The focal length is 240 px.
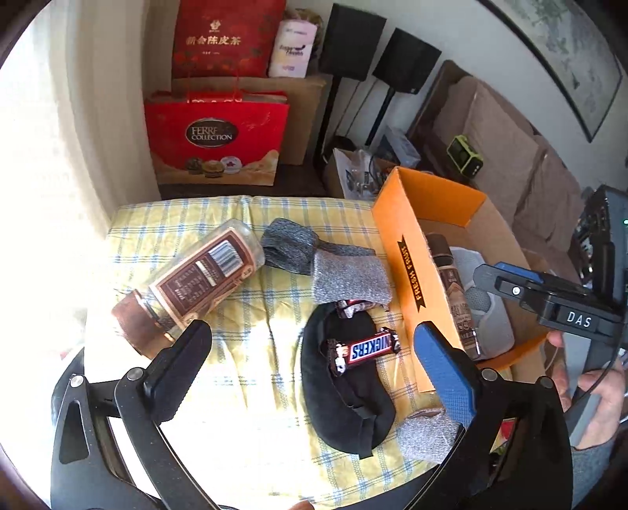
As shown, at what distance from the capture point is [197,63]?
0.36m

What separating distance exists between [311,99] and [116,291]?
566 mm

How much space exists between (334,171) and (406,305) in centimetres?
47.3

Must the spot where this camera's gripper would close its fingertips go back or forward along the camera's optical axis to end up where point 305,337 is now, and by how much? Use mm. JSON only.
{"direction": "forward", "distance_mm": 113}

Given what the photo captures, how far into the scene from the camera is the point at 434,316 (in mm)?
225

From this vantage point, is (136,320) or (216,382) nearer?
(136,320)

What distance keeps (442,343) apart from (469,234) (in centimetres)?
45.3

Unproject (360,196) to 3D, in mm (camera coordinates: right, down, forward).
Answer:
(129, -149, 621)

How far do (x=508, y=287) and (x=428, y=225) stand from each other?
0.994 feet

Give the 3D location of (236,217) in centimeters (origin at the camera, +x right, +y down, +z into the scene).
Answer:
(-10.1, -4.8, 31.1)

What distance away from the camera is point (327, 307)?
0.27 m

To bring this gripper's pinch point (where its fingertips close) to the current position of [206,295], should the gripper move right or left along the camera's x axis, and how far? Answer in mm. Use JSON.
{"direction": "left", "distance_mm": 93}

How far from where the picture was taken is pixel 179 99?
0.37 meters

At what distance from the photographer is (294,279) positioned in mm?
286

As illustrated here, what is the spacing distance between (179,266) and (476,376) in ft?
0.72

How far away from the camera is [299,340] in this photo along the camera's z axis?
0.25 m

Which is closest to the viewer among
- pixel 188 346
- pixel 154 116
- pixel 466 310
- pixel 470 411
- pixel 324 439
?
pixel 470 411

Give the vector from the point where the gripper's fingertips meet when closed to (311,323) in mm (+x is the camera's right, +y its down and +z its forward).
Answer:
(0, 41, 122)

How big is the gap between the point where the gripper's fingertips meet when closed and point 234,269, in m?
0.12

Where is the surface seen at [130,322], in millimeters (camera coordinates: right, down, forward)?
(-151, 57, 154)

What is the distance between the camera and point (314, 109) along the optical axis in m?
0.54

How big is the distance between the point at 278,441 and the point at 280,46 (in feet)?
2.32

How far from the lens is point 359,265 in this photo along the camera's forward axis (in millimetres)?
272

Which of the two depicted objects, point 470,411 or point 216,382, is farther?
point 216,382

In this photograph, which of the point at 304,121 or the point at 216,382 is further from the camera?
the point at 304,121

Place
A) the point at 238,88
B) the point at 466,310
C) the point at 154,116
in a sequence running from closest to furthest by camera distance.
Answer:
the point at 466,310, the point at 154,116, the point at 238,88

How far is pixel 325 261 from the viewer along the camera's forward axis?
0.27 m
